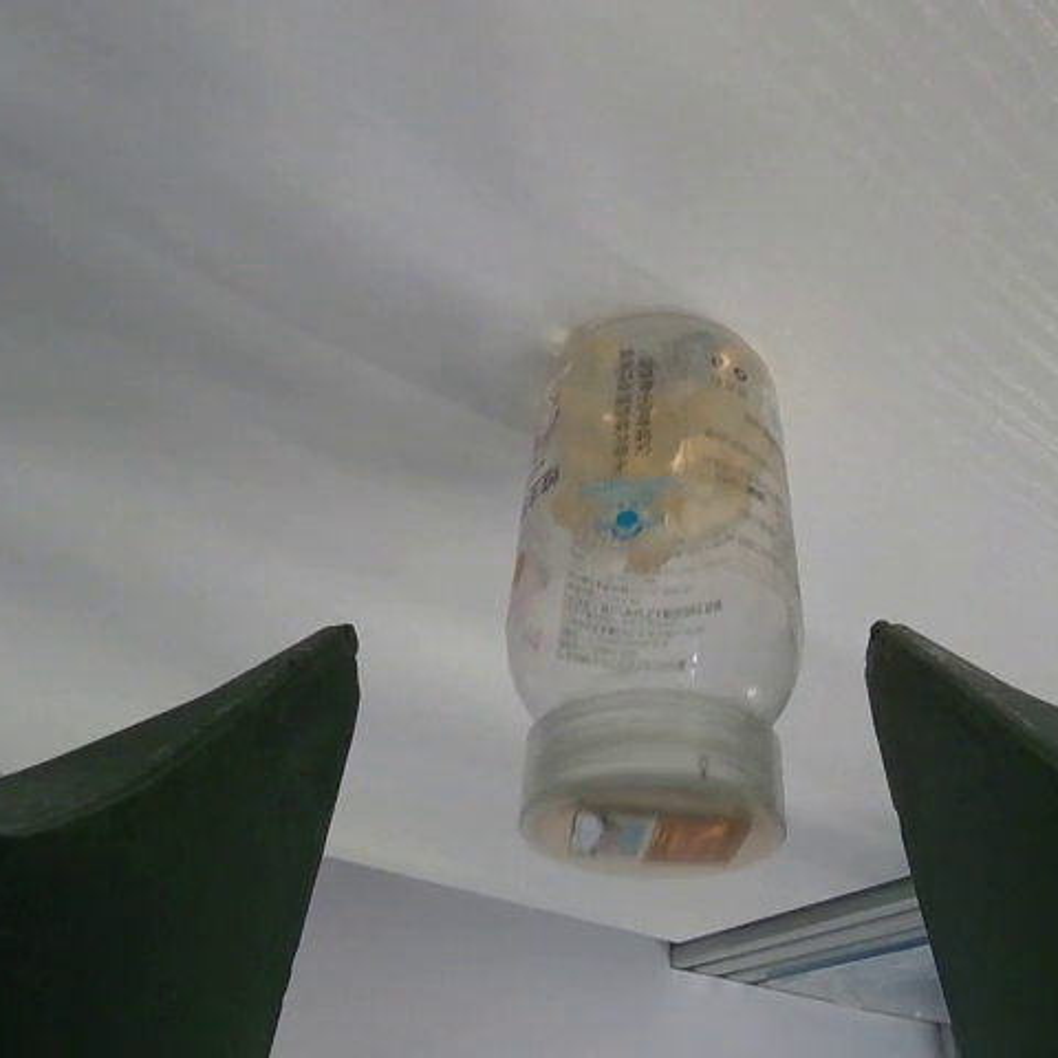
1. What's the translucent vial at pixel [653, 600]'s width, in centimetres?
4.9cm wide.
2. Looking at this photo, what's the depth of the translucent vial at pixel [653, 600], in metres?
Close to 0.133m.
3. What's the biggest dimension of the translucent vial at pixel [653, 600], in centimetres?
close to 10.2cm
